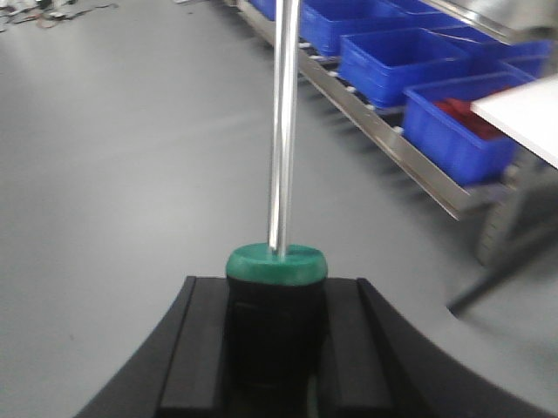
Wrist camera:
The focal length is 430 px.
(1) which is deeper the surface at (418, 73) or the surface at (214, 84)
Solution: The surface at (214, 84)
(2) I want to know how far the surface at (331, 115) is from the camera. No need to be exact.
Solution: About 2.2 metres
(3) What distance is the surface at (300, 268) from the camera at? No need to be exact.
Solution: About 0.1 metres
(4) State how much farther from the camera the surface at (17, 79) is than the surface at (223, 139). No need to be exact.
Solution: About 0.5 metres
(5) I'd like the distance from the camera to the surface at (239, 41). No need to be exact.
Solution: About 2.9 metres
